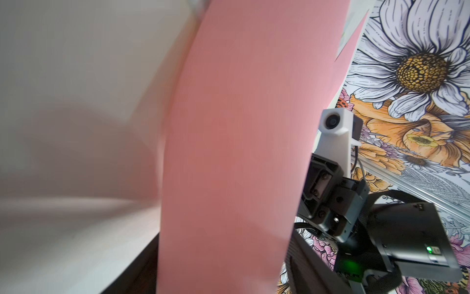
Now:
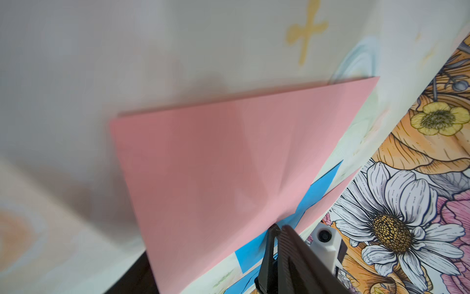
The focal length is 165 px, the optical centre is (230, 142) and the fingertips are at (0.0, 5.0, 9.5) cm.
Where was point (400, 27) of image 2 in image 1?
out of view
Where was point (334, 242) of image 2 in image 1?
[344, 123]
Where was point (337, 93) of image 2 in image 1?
out of view
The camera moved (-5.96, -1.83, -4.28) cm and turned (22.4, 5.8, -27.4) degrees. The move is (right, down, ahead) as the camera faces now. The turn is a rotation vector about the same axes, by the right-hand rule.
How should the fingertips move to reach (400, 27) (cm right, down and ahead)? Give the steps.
Same point in image 1: out of view, so can't triangulate
Depth ≈ 9.9 cm
Right of the camera ≈ 10.3 cm
Down from the camera ≈ -6.5 cm
From the fingertips = (right, down, depth) - fingertips = (10.3, -6.5, 9.9) - (0.0, 5.0, 9.5) = (10.3, -11.5, 0.4) cm
Between the fingers? no
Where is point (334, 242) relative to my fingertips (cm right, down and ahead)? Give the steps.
Same point in image 1: (344, 123)
Lens distortion: small
Without the rotation = (344, 123) rotated by (-22.4, -5.8, 27.4) degrees = (311, 239)
Shift in x = 311 - 334 = -23 px
Pixels from centre = 311 - 230 = 81 px
Depth = (focal length * move right - pixels from centre * move ahead) / shift = (165 * (-5.96) - 81 * (-4.28)) / (-23) = (-983.4 - (-346.68)) / (-23) = -636.72 / (-23) = 27.7 cm
Right of the camera ≈ 17.6 cm
Down from the camera ≈ 15.8 cm
From the fingertips = (right, down, depth) - fingertips = (17.6, 15.8, 27.7) - (0.0, 5.0, 9.5) = (17.6, 10.8, 18.2) cm
Between the fingers? no
